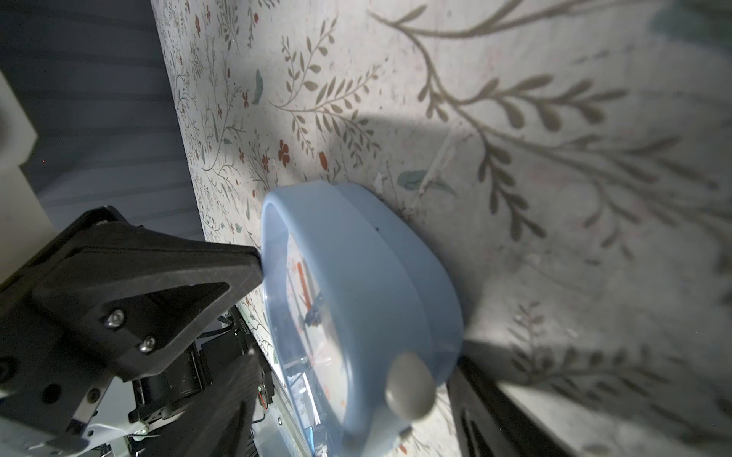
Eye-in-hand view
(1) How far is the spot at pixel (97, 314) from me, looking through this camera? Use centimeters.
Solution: 10.8 cm
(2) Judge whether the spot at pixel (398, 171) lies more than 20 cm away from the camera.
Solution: no
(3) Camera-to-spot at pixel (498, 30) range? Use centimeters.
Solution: 6.4 cm
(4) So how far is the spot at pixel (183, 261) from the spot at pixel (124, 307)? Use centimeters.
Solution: 3.1 cm
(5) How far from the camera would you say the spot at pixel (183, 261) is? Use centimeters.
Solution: 11.9 cm
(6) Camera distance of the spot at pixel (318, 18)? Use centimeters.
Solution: 11.5 cm
